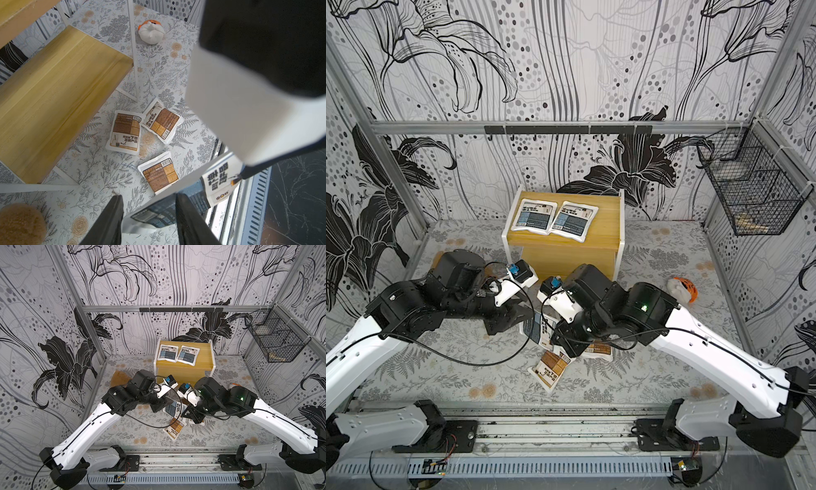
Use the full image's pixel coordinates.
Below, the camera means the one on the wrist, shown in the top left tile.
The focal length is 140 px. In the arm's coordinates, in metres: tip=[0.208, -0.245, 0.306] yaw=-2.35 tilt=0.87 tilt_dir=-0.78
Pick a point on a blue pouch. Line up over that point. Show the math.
Blue pouch: pixel (220, 178)
Spot straight below the gripper: (147, 200)
Gap right in the image ≈ 0.053 m
Gap up in the image ≈ 0.013 m
Image right, in the arm's axes = (cos(yaw), sin(yaw)) = (cos(-2.35), sin(-2.35)) = (-0.703, -0.711)
Image up, in the arm's axes = (-sin(yaw), cos(yaw)) = (0.711, -0.703)
Move = gap right × image right + gap up × image up = 0.053 × (-0.703, -0.711) + 0.013 × (0.711, -0.703) = (-0.028, -0.047) m
Target = tip + move = (0.208, -0.245) + (-0.028, -0.047) = (0.180, -0.292) m
Distance to move = √((-0.028)² + (-0.047)²) = 0.055 m
Lined up to begin with (within 0.02 m)? 0.055 ≥ 0.02, so no
